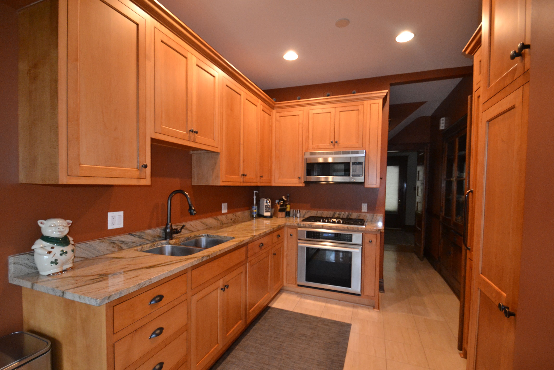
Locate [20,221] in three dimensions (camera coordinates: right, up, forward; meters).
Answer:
(-1.30, -0.18, 1.22)

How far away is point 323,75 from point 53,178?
312cm

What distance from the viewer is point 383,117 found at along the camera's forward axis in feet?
11.3

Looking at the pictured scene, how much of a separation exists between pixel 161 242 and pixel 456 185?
3896 millimetres

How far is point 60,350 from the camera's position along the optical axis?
1096 millimetres

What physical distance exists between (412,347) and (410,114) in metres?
3.86

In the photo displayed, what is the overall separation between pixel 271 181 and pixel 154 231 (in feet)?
6.08

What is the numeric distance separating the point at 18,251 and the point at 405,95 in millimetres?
4700

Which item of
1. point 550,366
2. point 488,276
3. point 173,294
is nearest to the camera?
point 550,366

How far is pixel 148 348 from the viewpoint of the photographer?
3.94 feet

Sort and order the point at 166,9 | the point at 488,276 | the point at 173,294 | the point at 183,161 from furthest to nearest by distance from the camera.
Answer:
1. the point at 183,161
2. the point at 166,9
3. the point at 173,294
4. the point at 488,276

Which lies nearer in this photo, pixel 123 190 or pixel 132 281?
pixel 132 281

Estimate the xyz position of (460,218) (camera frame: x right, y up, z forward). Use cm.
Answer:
(246, -46, 345)

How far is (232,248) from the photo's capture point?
6.38 feet

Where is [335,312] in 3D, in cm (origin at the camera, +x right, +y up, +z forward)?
(65, -142, 278)

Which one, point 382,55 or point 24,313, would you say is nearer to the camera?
point 24,313

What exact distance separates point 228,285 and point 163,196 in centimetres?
92

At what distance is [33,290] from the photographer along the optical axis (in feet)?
3.81

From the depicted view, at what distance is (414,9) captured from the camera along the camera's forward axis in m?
2.09

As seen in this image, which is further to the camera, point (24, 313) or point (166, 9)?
point (166, 9)

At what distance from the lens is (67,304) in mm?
1068

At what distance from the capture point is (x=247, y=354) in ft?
6.59

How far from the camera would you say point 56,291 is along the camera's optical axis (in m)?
1.02
